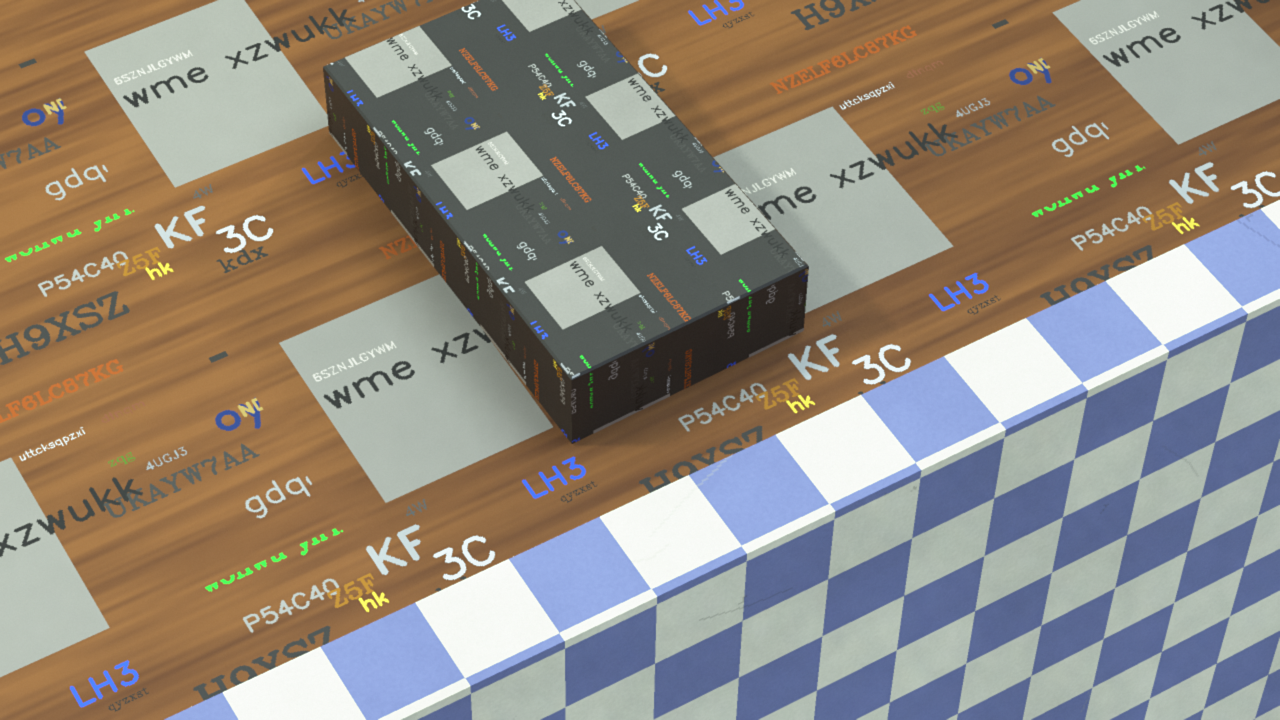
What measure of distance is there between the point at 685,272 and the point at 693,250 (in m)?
0.010

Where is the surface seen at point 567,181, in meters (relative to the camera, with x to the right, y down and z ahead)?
(-0.025, -0.062, 1.072)

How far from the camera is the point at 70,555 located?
3.322ft

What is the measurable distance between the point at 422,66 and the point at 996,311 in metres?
0.223

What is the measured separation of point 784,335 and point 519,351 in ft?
0.308

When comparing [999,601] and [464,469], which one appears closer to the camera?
[999,601]

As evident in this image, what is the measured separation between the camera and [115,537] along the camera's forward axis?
101.7 centimetres

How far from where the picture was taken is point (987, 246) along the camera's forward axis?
3.621 ft

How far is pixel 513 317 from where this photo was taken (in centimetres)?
104.1

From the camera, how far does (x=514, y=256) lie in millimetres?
1050

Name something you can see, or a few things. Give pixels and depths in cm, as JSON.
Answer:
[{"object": "box", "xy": [565, 206], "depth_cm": 106.5}]

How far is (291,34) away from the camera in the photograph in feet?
3.829

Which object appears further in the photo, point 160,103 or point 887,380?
point 160,103

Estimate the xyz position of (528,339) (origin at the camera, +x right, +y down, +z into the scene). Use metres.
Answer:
(-0.037, -0.007, 1.037)

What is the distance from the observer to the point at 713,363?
1058 millimetres

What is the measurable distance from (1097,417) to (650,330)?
45.9 cm

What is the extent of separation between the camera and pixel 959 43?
116.9 cm

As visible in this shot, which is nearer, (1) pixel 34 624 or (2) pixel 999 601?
(2) pixel 999 601
